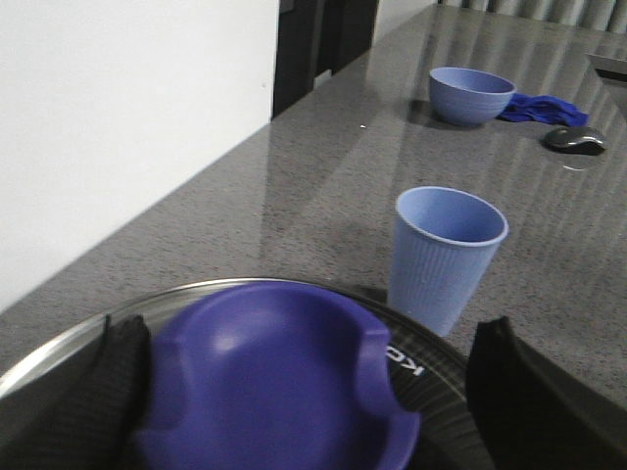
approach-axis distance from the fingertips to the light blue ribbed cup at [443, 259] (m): 0.216
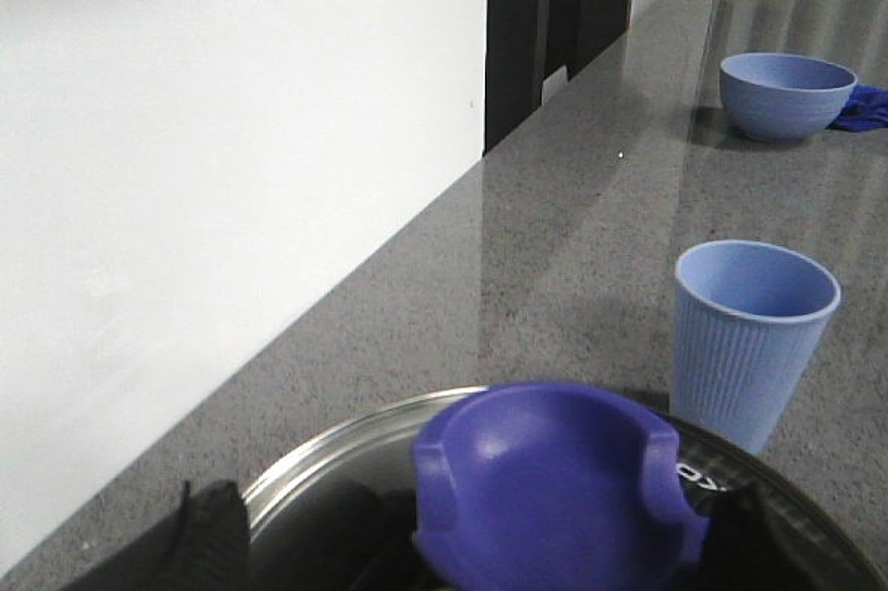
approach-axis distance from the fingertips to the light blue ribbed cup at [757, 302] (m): 0.300
